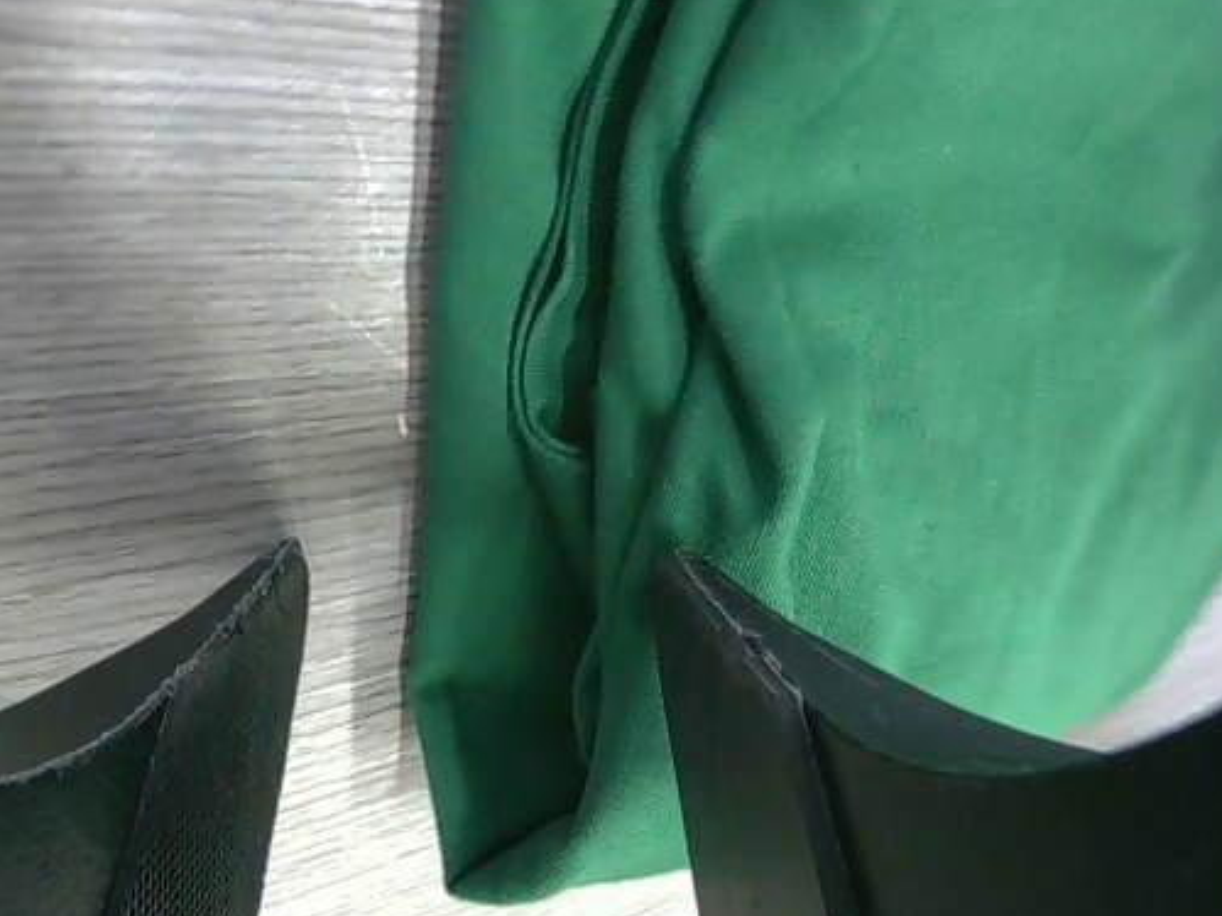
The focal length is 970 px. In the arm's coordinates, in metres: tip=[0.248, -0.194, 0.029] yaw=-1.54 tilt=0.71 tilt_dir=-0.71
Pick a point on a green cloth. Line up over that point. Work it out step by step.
Green cloth: at (868, 206)
Spot straight below the gripper: (462, 540)
Gap right in the picture ≈ 0.063 m
Gap up in the picture ≈ 0.051 m
Picture right, in the arm's axes = (cos(yaw), sin(yaw)) = (cos(-1.54), sin(-1.54)) = (0.031, -1.000)
Picture up, in the arm's axes = (-sin(yaw), cos(yaw)) = (1.000, 0.031)
Move = gap right * picture right + gap up * picture up = 0.063 * (0.031, -1.000) + 0.051 * (1.000, 0.031) = (0.053, -0.061) m
New position = tip + move = (0.248, -0.194) + (0.053, -0.061) = (0.301, -0.255) m
Length of the move = sqrt(0.053^2 + (-0.061)^2) = 0.081 m
Lined up before the move (within 0.02 m)? 0.081 >= 0.02, so no
